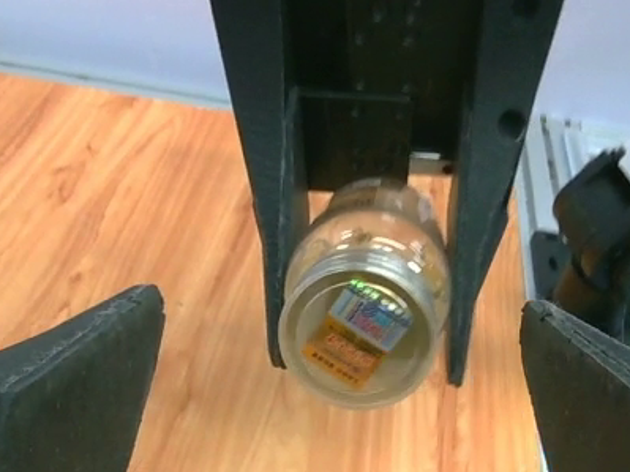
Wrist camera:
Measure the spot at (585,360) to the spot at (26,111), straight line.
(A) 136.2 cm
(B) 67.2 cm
(B)
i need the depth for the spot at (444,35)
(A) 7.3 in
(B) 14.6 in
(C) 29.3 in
(A)
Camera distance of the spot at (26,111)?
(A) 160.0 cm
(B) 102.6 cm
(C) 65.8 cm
(C)
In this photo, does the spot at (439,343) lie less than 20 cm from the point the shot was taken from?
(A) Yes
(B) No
(A)
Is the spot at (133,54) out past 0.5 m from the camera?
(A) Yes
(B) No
(A)
